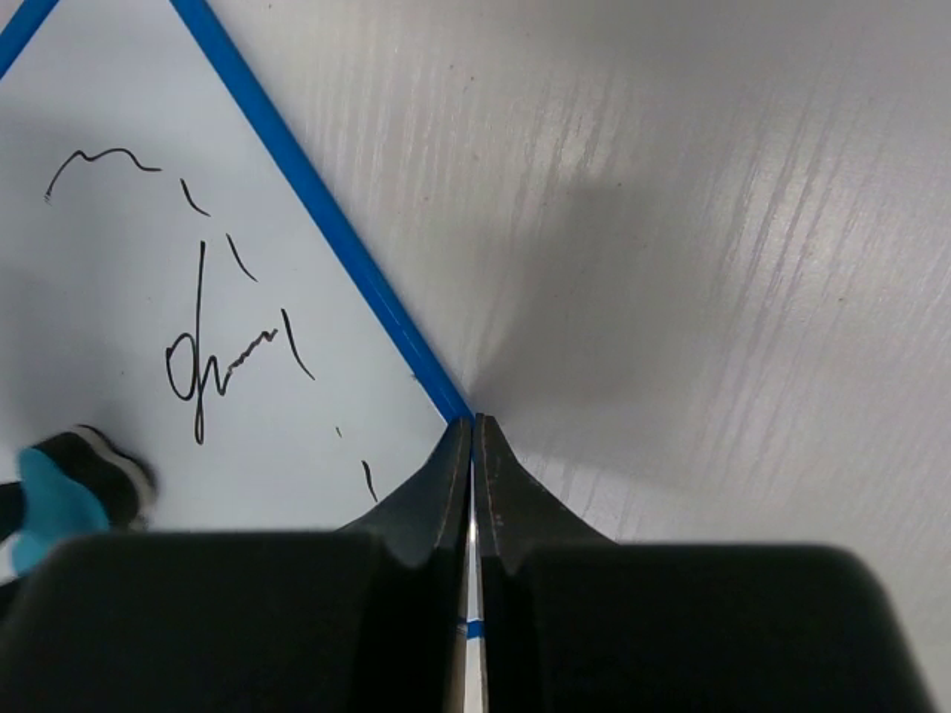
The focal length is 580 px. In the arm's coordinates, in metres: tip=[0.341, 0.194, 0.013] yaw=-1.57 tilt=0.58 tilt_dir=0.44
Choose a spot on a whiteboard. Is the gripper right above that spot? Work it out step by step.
Whiteboard: at (183, 315)
Going straight down, the gripper lands at: (476, 426)
Error right in the picture ≈ -0.087 m
Error up in the picture ≈ 0.024 m
Picture right, in the arm's axes = (cos(yaw), sin(yaw)) = (cos(-1.57), sin(-1.57)) = (0.001, -1.000)
Picture up, in the arm's axes = (-sin(yaw), cos(yaw)) = (1.000, 0.001)
Move = error right × picture right + error up × picture up = -0.087 × (0.001, -1.000) + 0.024 × (1.000, 0.001) = (0.024, 0.087) m
New position = tip + move = (0.341, 0.194) + (0.024, 0.087) = (0.365, 0.281) m
Length of the move = √(0.024² + 0.087²) = 0.090 m
Lined up (within 0.02 m)? 0.090 ≥ 0.02, so no
